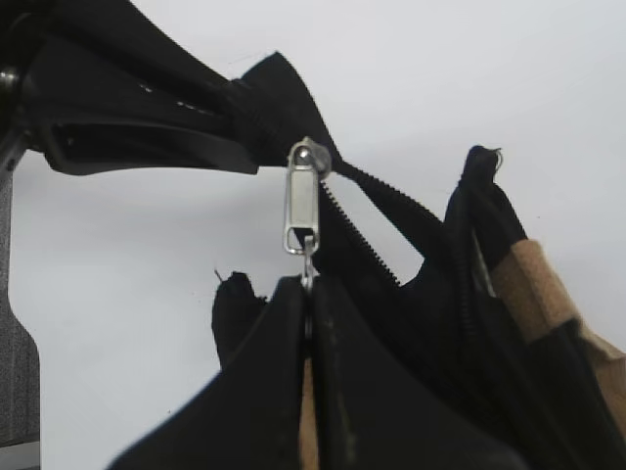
(1) How far back from the lens is the spot at pixel (482, 71)?
Solution: Roughly 394mm
(2) Would you say the spot at pixel (555, 351) lies more than 60mm from where the camera is? Return a boolean.
Solution: True
(3) The spot at pixel (122, 411) or the spot at pixel (524, 309): which one is nearer the camera?
Solution: The spot at pixel (524, 309)
